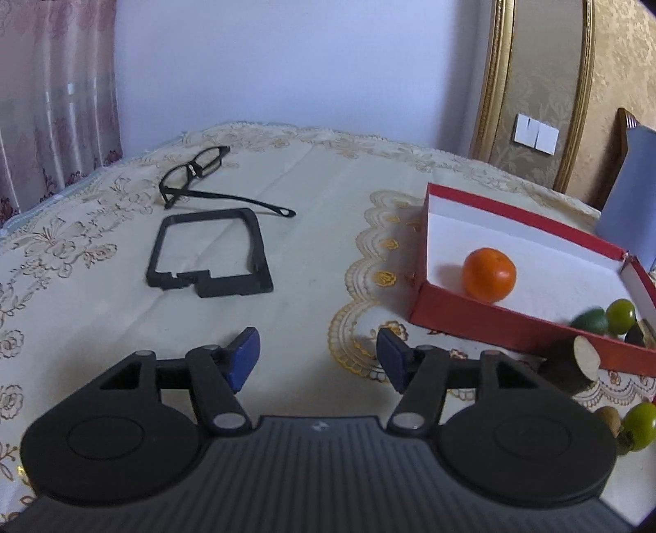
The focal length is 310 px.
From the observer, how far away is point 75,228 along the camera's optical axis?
0.243m

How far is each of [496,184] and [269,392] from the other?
20.02 inches

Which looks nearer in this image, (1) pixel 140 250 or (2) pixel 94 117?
(1) pixel 140 250

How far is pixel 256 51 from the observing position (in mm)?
743

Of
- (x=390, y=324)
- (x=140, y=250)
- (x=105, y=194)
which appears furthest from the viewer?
(x=105, y=194)

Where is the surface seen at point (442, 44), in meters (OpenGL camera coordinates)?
(0.357, 0.627, -0.678)

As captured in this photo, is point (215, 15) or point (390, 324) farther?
point (215, 15)

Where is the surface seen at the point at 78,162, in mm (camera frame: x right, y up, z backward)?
(-830, 331, -766)

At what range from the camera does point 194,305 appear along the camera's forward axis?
0.183 metres

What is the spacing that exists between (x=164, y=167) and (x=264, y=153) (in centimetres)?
15.7

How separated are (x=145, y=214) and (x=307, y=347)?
0.226 metres

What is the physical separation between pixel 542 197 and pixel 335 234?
461 mm

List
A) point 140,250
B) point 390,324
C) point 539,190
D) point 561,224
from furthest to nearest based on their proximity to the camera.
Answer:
point 539,190 > point 561,224 > point 140,250 > point 390,324

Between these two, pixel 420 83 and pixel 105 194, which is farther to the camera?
pixel 420 83

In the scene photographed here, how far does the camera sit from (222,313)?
180 millimetres

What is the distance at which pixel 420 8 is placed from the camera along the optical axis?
0.626 meters

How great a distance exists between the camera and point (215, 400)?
0.220ft

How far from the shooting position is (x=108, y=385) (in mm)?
69

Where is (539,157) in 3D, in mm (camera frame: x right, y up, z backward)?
(686, 316, -737)

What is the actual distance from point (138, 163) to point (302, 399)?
44.1 centimetres

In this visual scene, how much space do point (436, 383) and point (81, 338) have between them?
194 millimetres

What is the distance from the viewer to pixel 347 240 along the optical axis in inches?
10.31

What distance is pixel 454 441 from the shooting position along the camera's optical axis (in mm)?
50
